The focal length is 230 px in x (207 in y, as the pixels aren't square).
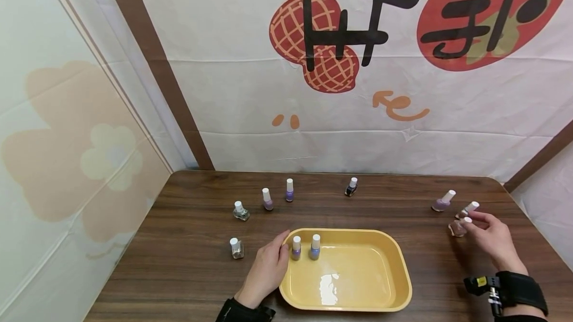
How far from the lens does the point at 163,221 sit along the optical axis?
0.607 m

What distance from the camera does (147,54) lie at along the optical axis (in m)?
0.468

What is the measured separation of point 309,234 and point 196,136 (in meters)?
0.405

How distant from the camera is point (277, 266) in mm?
411

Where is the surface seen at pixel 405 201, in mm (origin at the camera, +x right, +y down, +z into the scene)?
(331, 125, 624)

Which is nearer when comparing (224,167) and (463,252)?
(463,252)

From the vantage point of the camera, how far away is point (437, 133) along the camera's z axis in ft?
1.946

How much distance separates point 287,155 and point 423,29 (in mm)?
434

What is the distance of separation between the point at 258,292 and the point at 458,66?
61.1 centimetres

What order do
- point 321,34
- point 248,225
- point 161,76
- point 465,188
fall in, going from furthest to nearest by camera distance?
point 465,188 → point 248,225 → point 161,76 → point 321,34

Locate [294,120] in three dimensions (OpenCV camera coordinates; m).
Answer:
(0.019, -0.111, 0.572)

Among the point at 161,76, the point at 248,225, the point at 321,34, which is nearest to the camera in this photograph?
the point at 321,34

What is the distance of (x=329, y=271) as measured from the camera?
1.609ft

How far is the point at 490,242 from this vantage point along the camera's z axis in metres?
0.419

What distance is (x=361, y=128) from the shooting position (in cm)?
59.2

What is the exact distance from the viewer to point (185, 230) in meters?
0.586

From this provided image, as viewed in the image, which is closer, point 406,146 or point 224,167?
point 406,146

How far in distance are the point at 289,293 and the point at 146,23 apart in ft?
2.020

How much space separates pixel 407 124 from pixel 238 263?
0.555 m

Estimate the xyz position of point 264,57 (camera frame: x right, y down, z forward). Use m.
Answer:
(-0.043, -0.224, 0.455)

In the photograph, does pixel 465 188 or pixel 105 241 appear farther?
pixel 465 188

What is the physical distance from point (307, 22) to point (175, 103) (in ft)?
1.147

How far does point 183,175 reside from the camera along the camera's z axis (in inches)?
28.45
